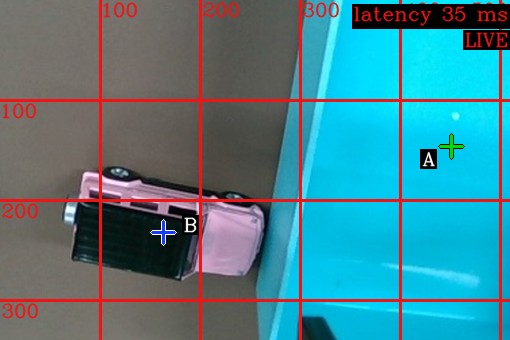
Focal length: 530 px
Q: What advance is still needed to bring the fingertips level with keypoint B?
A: 14 cm
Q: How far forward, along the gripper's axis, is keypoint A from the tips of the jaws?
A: 18 cm
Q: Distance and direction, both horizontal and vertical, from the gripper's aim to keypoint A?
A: right 19 cm, up 3 cm
